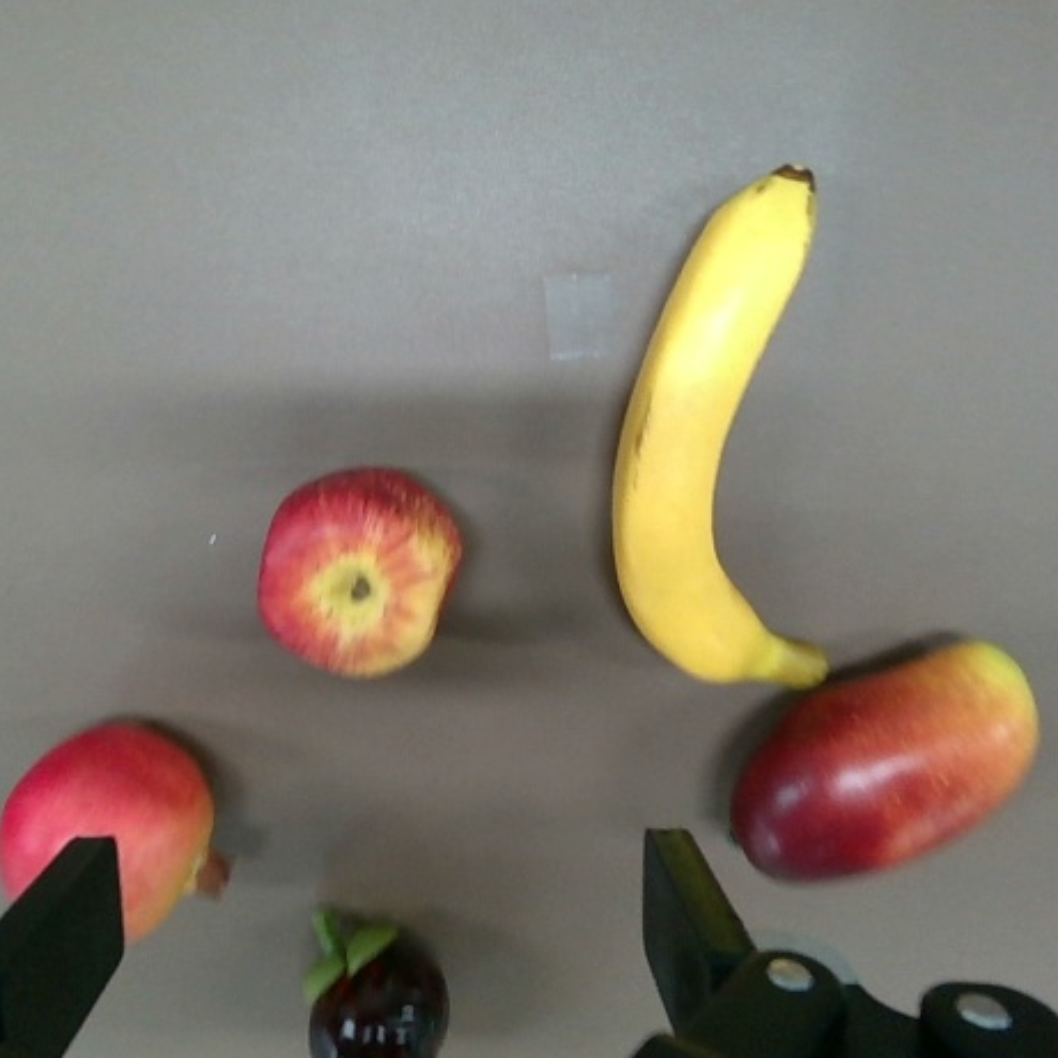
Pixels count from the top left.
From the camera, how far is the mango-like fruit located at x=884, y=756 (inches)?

Approx. 12.3in

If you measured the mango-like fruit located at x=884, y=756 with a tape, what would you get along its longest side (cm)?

Approx. 11.5cm

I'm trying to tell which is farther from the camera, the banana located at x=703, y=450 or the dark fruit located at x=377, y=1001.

The dark fruit

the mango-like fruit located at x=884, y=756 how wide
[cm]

Approx. 6.6cm

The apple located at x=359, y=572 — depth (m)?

Approx. 0.289m

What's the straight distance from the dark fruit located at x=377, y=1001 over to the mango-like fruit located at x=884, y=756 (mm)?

Approx. 215mm

